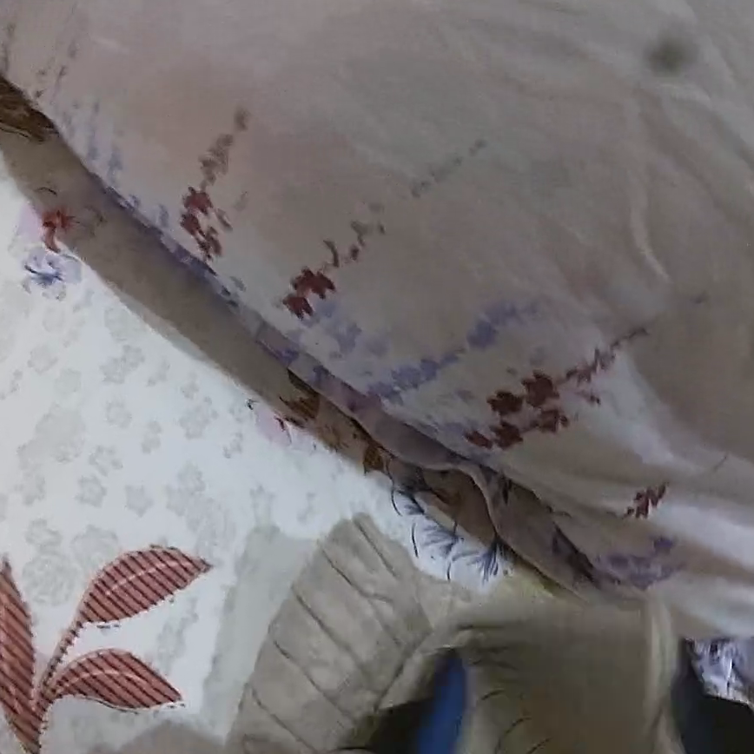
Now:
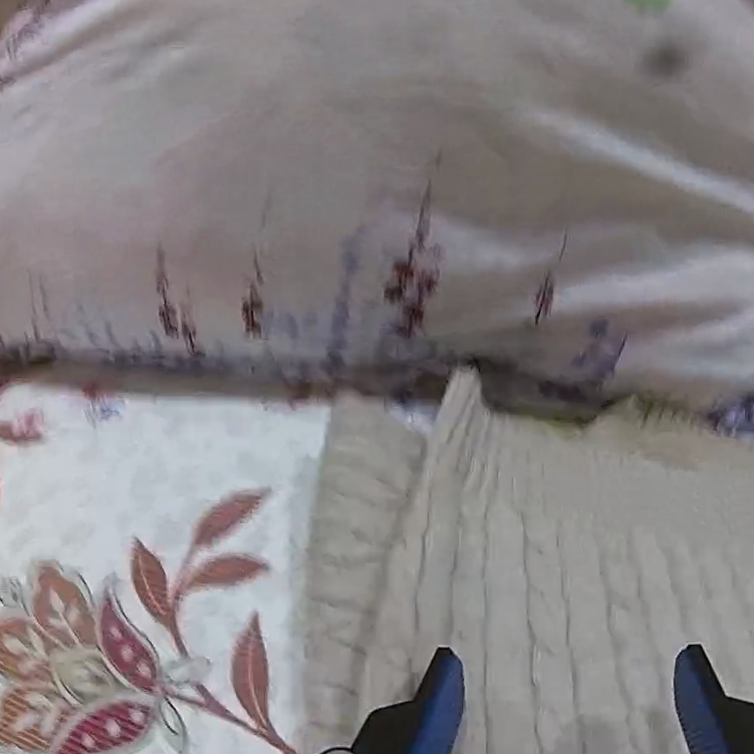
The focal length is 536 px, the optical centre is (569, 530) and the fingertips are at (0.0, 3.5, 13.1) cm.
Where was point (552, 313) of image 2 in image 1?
[643, 519]
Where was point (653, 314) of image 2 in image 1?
[720, 564]
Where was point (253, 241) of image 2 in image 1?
[381, 200]
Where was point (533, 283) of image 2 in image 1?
[649, 482]
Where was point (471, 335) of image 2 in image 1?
[541, 482]
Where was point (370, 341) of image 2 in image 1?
[429, 418]
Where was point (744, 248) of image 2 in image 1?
out of view
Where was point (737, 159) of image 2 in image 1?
out of view
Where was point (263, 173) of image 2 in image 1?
[473, 121]
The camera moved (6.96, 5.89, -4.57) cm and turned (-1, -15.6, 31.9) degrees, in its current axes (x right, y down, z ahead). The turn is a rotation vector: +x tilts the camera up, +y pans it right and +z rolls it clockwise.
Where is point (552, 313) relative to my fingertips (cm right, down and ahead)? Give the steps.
In image 1: (643, 519)
Lens distortion: small
With the camera's turn undone = (643, 519) rotated by (1, 15.6, -31.9) degrees = (772, 427)
Shift in x = 772 − 552 = 220 px
Pixels from centre = 772 − 569 = 203 px
Depth = (focal length × move right − pixels from centre × move ahead) / shift = (536 × 6.96 − 203 × (-4.57)) / 220 = (3730.56 − (-927.71)) / 220 = 4658.27 / 220 = 21.2 cm
Right of the camera ≈ -0.7 cm
Down from the camera ≈ -9.2 cm
From the fingertips = (right, down, depth) − fingertips = (-0.7, -9.2, 21.2) − (0.0, 3.5, 13.1) = (-0.7, -12.7, 8.1) cm
Would closing now pinch that exact spot? no
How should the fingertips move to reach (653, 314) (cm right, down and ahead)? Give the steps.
In image 1: (720, 564)
Lens distortion: significant, but it mostly cancels in the depth
With the camera's turn undone = (720, 564) rotated by (1, 15.6, -31.9) degrees = (879, 420)
Shift in x = 879 − 653 = 226 px
Pixels from centre = 879 − 569 = 310 px
Depth = (focal length × move right − pixels from centre × move ahead) / shift = (536 × 6.96 − 310 × (-4.57)) / 226 = (3730.56 − (-1416.7)) / 226 = 5147.26 / 226 = 22.8 cm
Right of the camera ≈ 3.8 cm
Down from the camera ≈ -9.9 cm
From the fingertips = (right, down, depth) − fingertips = (3.8, -9.9, 22.8) − (0.0, 3.5, 13.1) = (3.8, -13.4, 9.7) cm
Would closing now pinch that exact spot? no
